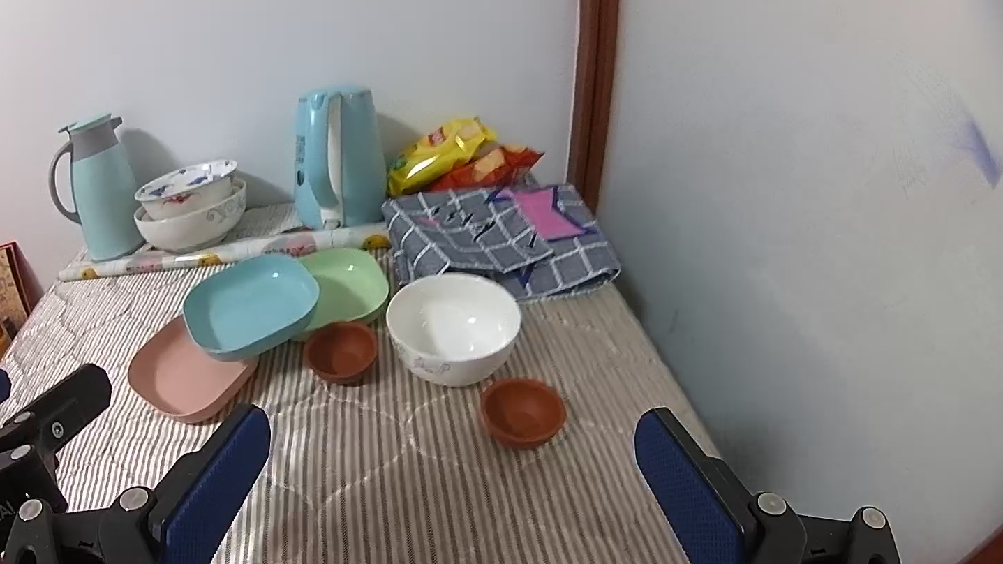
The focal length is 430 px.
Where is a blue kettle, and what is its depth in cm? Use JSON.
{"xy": [338, 160], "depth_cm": 55.3}
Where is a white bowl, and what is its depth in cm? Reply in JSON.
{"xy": [450, 324], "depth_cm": 43.2}
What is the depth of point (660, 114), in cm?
54.1
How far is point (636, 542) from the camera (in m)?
0.27
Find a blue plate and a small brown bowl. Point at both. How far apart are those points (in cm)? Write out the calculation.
Blue plate: at (260, 302), depth ≈ 43.4 cm
Small brown bowl: at (523, 412), depth ≈ 36.0 cm
Difference across the image ≈ 28.5 cm
Depth difference = 43.4 - 36.0 = 7.4 cm
Distance = √(difference across the image² + depth difference²) = √(28.5² + 7.4²) = 29.4 cm
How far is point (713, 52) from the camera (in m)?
0.40
